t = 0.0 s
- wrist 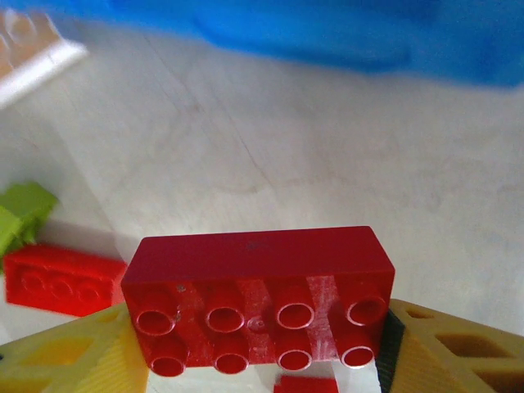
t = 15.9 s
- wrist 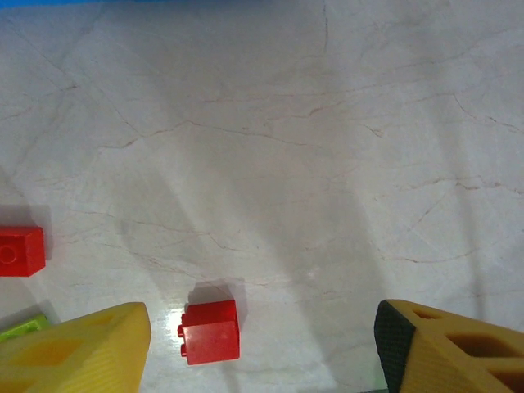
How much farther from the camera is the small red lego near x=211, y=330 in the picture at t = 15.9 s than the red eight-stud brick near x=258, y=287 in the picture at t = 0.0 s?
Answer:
15.7 centimeters
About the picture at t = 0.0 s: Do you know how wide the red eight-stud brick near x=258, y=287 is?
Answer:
3.6 centimeters
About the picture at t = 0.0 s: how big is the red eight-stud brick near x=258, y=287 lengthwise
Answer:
6.3 centimeters
